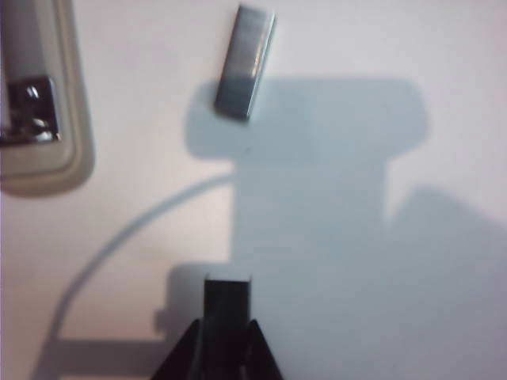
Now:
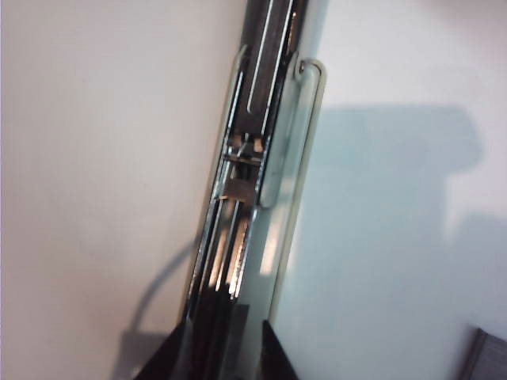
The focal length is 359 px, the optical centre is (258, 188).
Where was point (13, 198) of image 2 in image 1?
out of view
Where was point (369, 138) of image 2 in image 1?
out of view
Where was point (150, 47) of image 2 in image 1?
out of view
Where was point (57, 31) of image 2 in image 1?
out of view
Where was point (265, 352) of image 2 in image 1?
on the gripper
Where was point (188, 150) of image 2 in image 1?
out of view
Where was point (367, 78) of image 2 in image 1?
out of view
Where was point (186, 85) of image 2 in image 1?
out of view
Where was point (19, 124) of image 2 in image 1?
out of view
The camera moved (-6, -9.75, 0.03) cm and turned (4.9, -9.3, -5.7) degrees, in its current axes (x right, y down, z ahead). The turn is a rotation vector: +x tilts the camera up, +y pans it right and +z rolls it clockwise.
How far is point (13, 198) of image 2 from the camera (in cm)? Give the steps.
Match in image 1: out of view, so can't triangulate
Depth by eye ≈ 16.8 cm
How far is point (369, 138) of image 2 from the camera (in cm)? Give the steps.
Match in image 1: out of view, so can't triangulate
Depth by eye ≈ 13.9 cm
